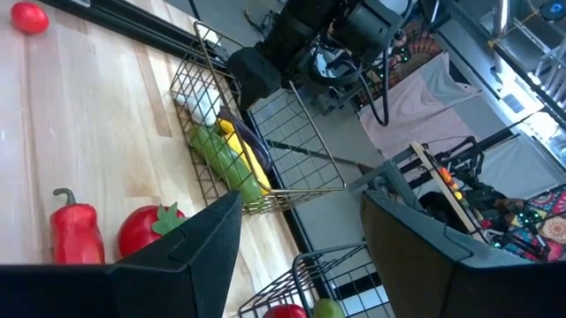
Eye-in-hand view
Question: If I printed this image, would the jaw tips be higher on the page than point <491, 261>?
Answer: Yes.

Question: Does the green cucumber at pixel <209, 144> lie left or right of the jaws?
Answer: Left.

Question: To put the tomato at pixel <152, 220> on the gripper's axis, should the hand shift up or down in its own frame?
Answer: Down.

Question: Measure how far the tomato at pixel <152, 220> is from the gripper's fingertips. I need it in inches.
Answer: 7.9 in.

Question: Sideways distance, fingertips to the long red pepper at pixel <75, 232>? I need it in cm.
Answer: 17.9 cm left.

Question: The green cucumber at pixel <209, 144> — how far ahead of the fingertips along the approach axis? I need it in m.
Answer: 0.304 m.

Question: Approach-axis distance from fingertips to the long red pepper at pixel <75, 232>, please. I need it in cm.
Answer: 10.1 cm.

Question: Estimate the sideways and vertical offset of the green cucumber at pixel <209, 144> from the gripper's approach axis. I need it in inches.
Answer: 4.5 in left, then 3.0 in down.

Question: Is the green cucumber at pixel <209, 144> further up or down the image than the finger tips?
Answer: Up.

